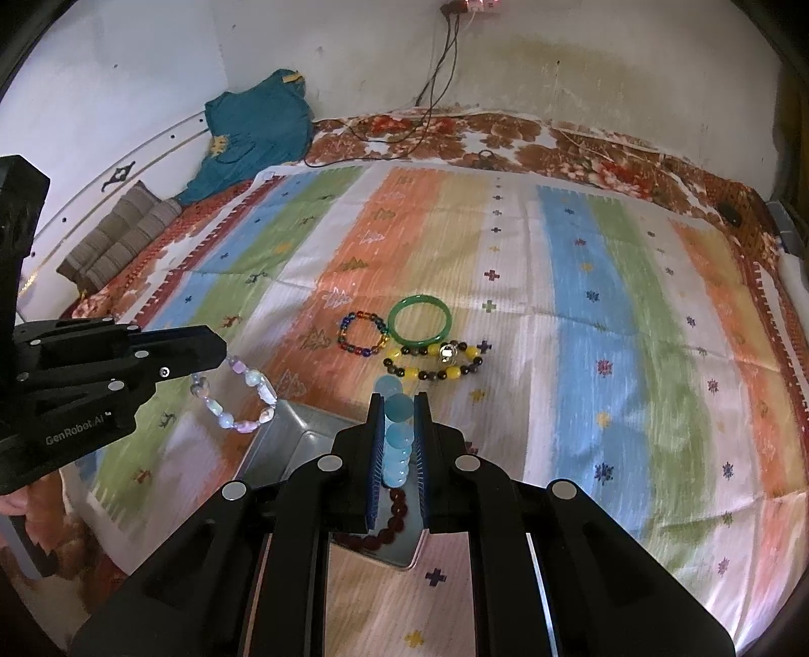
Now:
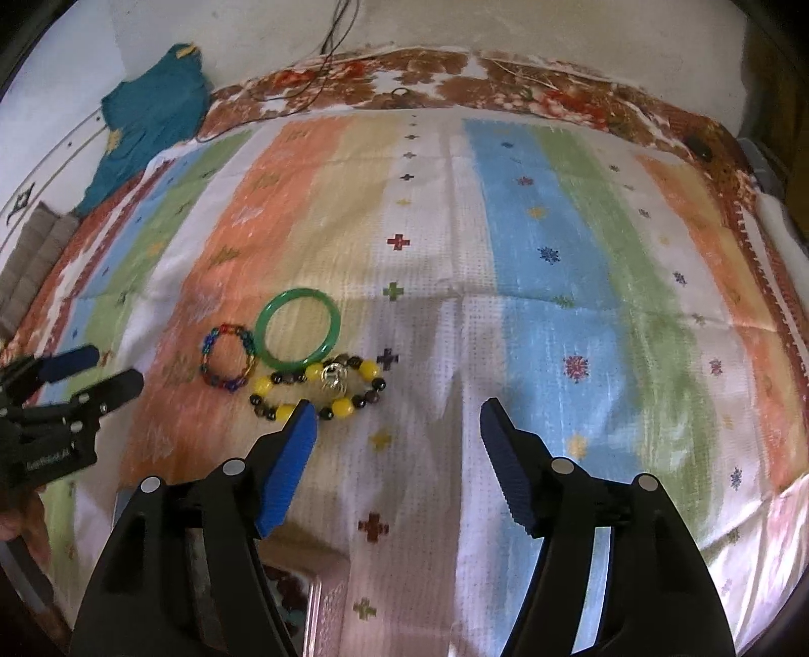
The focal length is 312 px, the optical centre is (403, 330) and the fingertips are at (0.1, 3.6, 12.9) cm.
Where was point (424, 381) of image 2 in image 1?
[507, 362]
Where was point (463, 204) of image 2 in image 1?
[536, 256]
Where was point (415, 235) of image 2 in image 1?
[503, 272]
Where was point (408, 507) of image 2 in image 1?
[492, 438]
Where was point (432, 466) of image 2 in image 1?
[509, 415]
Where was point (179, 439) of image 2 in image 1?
[313, 385]
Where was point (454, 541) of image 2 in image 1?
[521, 462]
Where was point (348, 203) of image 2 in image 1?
[453, 244]
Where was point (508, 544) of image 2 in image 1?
[556, 472]
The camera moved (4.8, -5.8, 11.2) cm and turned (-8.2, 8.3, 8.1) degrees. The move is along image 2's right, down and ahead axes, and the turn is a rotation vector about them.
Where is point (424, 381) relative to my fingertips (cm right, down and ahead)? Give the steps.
In image 1: (507, 362)
Lens distortion: small
Corrected for the turn = (507, 362) rotated by (8.2, -8.3, -8.1) degrees = (459, 306)
Parallax in y = 306 - 381 = -75 px
Pixels from centre = 306 - 330 = -24 px
Depth = (focal length * move down - pixels from centre * move ahead) / parallax = (312 * (-5.8) - (-24) * 11.2) / (-75) = (-1809.6 - (-268.8)) / (-75) = -1540.8 / (-75) = 20.5 cm
Right of the camera = (x - centre x) * depth / focal length = (424 - 403) * 20.5 / 312 = 1.4 cm
Down from the camera = (y - centre y) * depth / focal length = (381 - 330) * 20.5 / 312 = 3.4 cm
Offset = (right, down, depth) - fingertips = (1.4, 3.4, 20.5) - (0.1, 3.6, 12.9) = (1.3, -0.2, 7.6) cm
Would the fingertips close on that exact spot? no
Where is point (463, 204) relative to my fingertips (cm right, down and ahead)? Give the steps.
In image 1: (536, 256)
Lens distortion: too large to triangulate
Estimated depth: about 30.1 cm
Right of the camera: about 6.2 cm
Down from the camera: about -13.1 cm
Offset = (right, down, depth) - fingertips = (6.2, -13.1, 30.1) - (0.1, 3.6, 12.9) = (6.1, -16.7, 17.2) cm
Would the fingertips close on that exact spot? no
